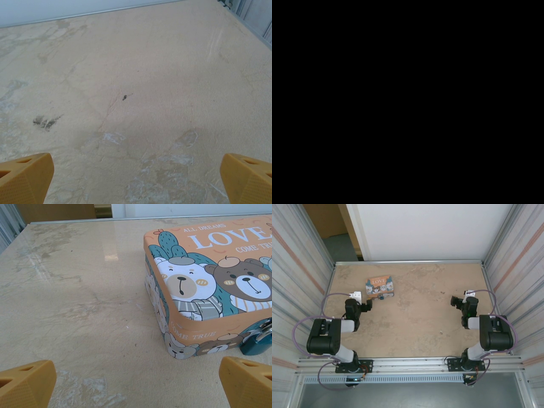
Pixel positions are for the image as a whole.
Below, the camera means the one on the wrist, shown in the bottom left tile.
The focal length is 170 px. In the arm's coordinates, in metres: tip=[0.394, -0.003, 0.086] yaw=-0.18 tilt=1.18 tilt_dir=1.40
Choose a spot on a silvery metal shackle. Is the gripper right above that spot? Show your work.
Silvery metal shackle: at (265, 330)
Where the gripper would land: (138, 396)
Error right in the image ≈ 0.111 m
Error up in the image ≈ 0.040 m
Image right, in the arm's axes = (cos(yaw), sin(yaw)) = (cos(-0.18), sin(-0.18)) = (0.984, -0.179)
Image up, in the arm's axes = (-sin(yaw), cos(yaw)) = (0.179, 0.984)
Move = error right × image right + error up × image up = 0.111 × (0.984, -0.179) + 0.040 × (0.179, 0.984) = (0.116, 0.019) m
New position = tip + move = (0.394, -0.003) + (0.116, 0.019) = (0.510, 0.016) m
Distance to move = √(0.116² + 0.019²) = 0.118 m
Lined up (within 0.02 m)? 0.118 ≥ 0.02, so no
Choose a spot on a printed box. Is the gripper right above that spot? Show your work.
Printed box: at (204, 280)
Where the gripper would land: (138, 396)
Error right in the image ≈ 0.055 m
Error up in the image ≈ 0.066 m
Image right, in the arm's axes = (cos(yaw), sin(yaw)) = (cos(-0.18), sin(-0.18)) = (0.984, -0.179)
Image up, in the arm's axes = (-sin(yaw), cos(yaw)) = (0.179, 0.984)
Move = error right × image right + error up × image up = 0.055 × (0.984, -0.179) + 0.066 × (0.179, 0.984) = (0.066, 0.055) m
New position = tip + move = (0.394, -0.003) + (0.066, 0.055) = (0.460, 0.052) m
Distance to move = √(0.066² + 0.055²) = 0.086 m
Lined up (within 0.02 m)? 0.086 ≥ 0.02, so no
